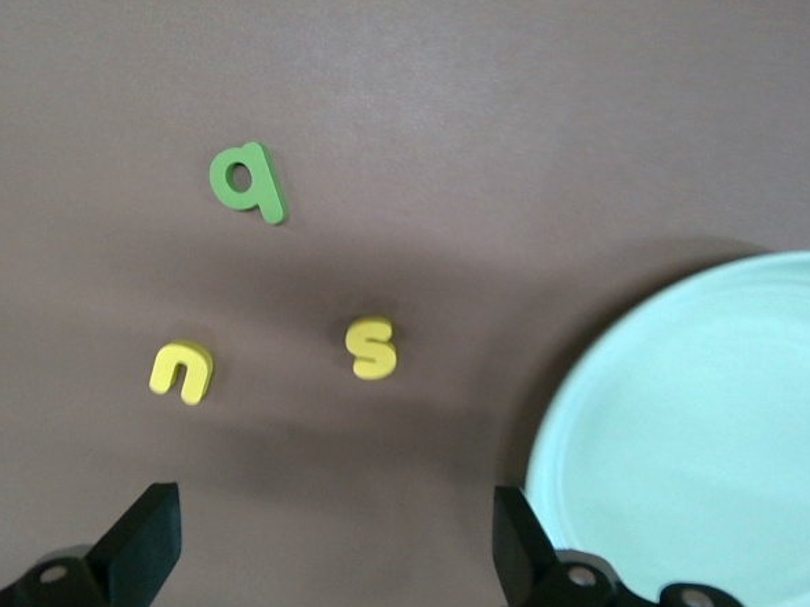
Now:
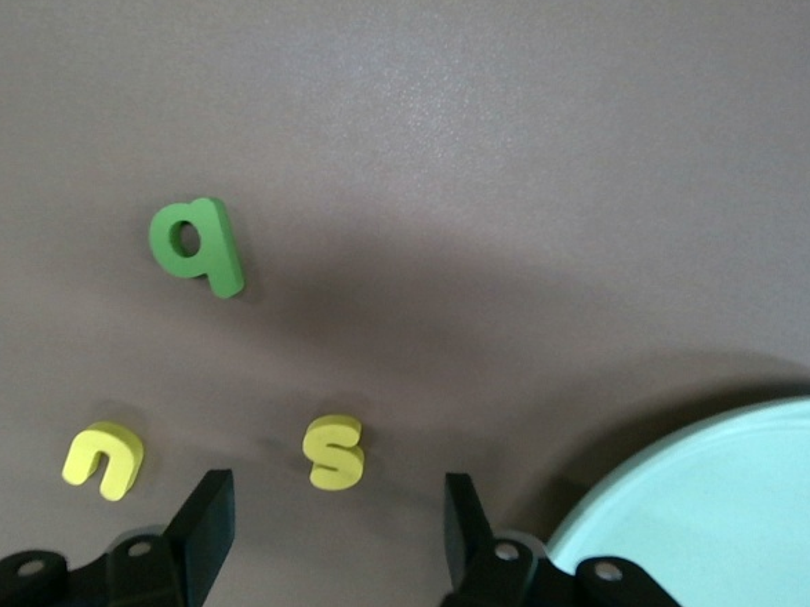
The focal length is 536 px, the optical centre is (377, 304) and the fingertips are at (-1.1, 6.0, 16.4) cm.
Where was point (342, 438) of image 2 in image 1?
[378, 333]
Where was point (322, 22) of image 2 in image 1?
out of view
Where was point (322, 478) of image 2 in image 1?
[363, 368]
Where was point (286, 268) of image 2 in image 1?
[321, 195]
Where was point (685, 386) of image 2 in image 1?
[654, 270]
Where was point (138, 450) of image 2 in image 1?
[209, 360]
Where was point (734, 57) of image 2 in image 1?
out of view
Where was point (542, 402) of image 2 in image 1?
[540, 293]
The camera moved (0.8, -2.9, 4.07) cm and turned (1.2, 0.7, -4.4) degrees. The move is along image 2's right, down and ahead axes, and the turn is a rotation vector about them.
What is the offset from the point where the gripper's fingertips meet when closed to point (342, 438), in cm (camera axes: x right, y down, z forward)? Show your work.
Match in image 1: (378, 333)
Lens distortion: small
Corrected for the turn = (378, 333) rotated by (-1.2, -0.7, 4.4) degrees = (369, 344)
Disparity in y = 344 - 438 = -94 px
Pixels from centre = 344 - 304 = 40 px
Depth = (focal length * move down - pixels from centre * move ahead) / disparity = (536 * (-2.9) - 40 * 4.07) / (-94) = (-1554.4 - 162.8) / (-94) = -1717.2 / (-94) = 18.3 cm
Right of the camera = (x - centre x) * depth / focal length = (342 - 377) * 18.3 / 536 = -1.2 cm
Down from the camera = (y - centre y) * depth / focal length = (438 - 304) * 18.3 / 536 = 4.6 cm
From the fingertips = (right, down, depth) - fingertips = (-1.2, 4.6, 18.3) - (-1.1, 6.0, 16.4) = (-0.1, -1.4, 1.9) cm
If I closed now, would that point be between the fingertips? no
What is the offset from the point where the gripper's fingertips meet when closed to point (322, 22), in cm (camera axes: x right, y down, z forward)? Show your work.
Match in image 1: out of view, so can't triangulate
Depth by eye ~ 16.3 cm
Right of the camera = (x - centre x) * depth / focal length = (322 - 377) * 16.3 / 536 = -1.7 cm
Down from the camera = (y - centre y) * depth / focal length = (22 - 304) * 16.3 / 536 = -8.6 cm
From the fingertips = (right, down, depth) - fingertips = (-1.7, -8.6, 16.3) - (-1.1, 6.0, 16.4) = (-0.6, -14.6, -0.1) cm
If I closed now, would that point be between the fingertips? no
